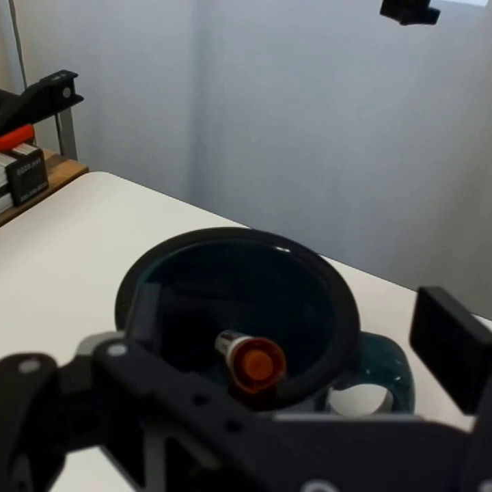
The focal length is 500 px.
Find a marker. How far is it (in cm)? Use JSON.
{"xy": [255, 357], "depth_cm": 17.1}
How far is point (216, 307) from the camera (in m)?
0.27
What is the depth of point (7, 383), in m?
0.10
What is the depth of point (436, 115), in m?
0.87
